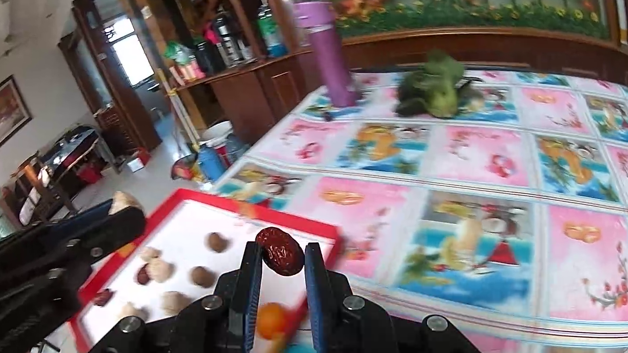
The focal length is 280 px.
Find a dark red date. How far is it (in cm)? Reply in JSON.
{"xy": [284, 256], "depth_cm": 11.9}
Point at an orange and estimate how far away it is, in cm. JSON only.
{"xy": [272, 318], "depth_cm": 18.9}
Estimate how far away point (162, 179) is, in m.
2.484
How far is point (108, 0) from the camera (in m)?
3.356
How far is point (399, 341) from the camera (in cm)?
6.5
